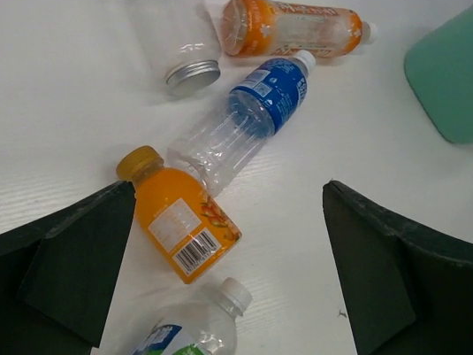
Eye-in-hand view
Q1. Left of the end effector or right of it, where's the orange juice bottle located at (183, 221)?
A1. left

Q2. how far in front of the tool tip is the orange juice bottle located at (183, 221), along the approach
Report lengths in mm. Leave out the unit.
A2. 44

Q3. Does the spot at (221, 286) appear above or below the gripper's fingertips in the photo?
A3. below

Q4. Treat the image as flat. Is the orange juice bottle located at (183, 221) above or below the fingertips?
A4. below

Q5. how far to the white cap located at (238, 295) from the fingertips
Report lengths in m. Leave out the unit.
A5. 0.181

